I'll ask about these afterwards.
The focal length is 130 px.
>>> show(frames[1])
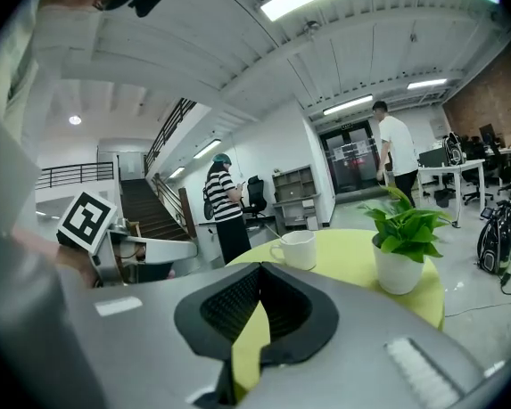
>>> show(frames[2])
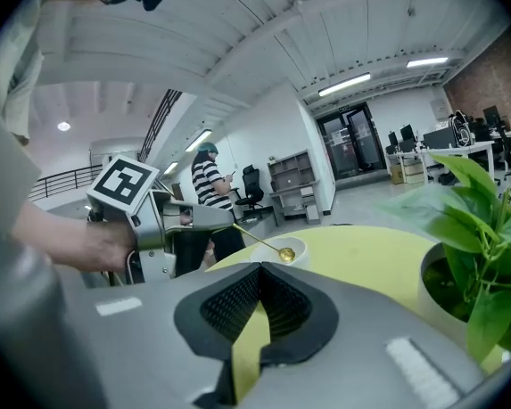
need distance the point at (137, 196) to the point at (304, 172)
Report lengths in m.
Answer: 2.56m.
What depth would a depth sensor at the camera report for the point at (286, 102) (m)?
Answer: 2.21m.
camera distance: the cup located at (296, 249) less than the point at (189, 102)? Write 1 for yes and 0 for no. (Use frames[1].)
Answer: 1
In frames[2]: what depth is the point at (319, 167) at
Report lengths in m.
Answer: 2.29m.
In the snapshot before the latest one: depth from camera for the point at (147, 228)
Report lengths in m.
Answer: 3.34m.
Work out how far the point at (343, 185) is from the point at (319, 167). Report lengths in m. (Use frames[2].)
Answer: 2.14m.
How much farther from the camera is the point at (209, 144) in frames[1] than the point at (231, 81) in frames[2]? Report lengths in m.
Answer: 1.29m.
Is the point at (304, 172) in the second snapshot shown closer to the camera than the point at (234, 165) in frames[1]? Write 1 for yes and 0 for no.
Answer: 1
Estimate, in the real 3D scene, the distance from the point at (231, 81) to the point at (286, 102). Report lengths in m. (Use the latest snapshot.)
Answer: 1.13m.
